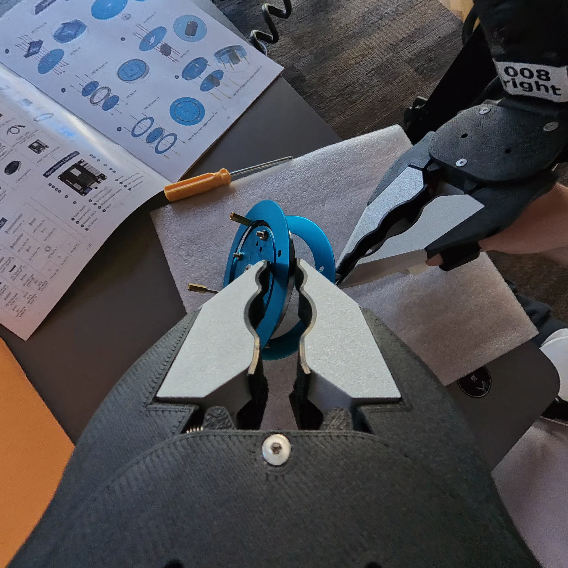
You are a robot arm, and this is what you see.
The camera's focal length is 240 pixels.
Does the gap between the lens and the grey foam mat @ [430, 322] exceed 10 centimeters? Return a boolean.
true

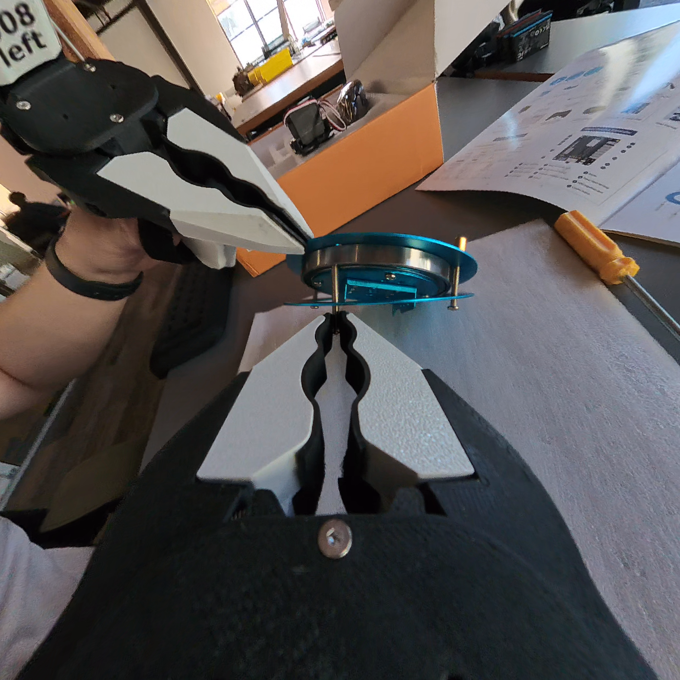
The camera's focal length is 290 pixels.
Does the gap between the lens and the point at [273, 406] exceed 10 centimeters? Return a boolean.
false

